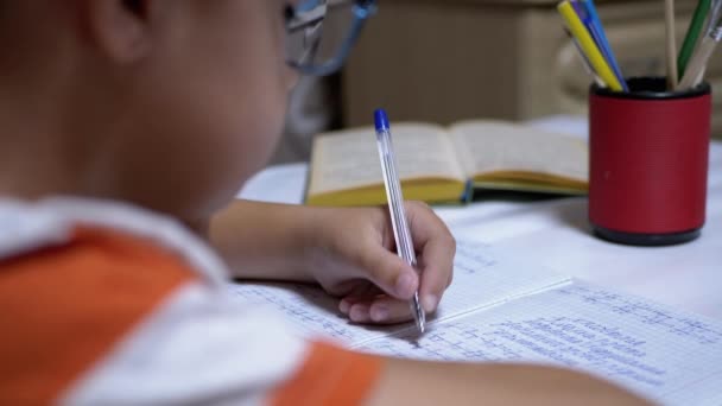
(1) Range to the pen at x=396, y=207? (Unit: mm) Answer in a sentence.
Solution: Relative to the camera, the pen at x=396, y=207 sits at a depth of 806 mm.
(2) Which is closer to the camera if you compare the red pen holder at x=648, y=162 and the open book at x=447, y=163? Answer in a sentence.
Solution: The red pen holder at x=648, y=162 and the open book at x=447, y=163 differ in depth, and the closer of them is the red pen holder.
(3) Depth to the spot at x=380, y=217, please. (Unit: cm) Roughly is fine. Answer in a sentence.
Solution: From the viewpoint of this photo, the spot at x=380, y=217 is 81 cm away.
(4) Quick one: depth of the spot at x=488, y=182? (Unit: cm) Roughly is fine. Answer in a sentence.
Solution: The spot at x=488, y=182 has a depth from the camera of 101 cm.
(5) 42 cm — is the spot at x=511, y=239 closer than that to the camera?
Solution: no
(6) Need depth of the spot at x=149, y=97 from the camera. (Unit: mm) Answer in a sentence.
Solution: The z-distance from the camera to the spot at x=149, y=97 is 588 mm.
